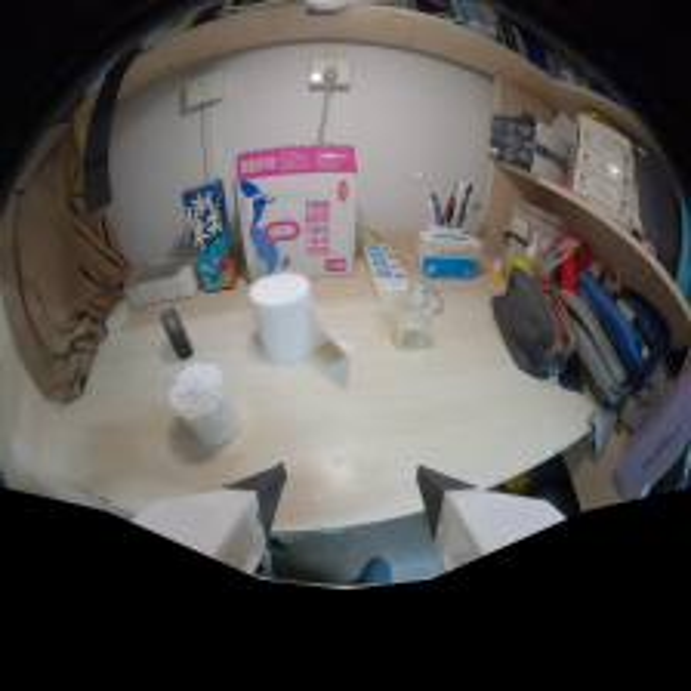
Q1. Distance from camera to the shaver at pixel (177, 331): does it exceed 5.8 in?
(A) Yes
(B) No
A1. (A) Yes

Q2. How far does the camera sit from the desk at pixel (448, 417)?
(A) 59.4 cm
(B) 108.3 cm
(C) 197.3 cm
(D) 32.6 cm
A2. (D) 32.6 cm

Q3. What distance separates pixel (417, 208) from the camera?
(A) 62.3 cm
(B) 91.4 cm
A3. (A) 62.3 cm

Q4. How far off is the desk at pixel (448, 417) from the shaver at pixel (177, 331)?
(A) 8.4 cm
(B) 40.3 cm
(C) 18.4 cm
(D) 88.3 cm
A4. (B) 40.3 cm

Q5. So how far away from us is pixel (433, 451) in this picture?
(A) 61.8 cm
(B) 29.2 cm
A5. (B) 29.2 cm

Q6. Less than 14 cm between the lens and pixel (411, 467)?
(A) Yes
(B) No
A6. (B) No

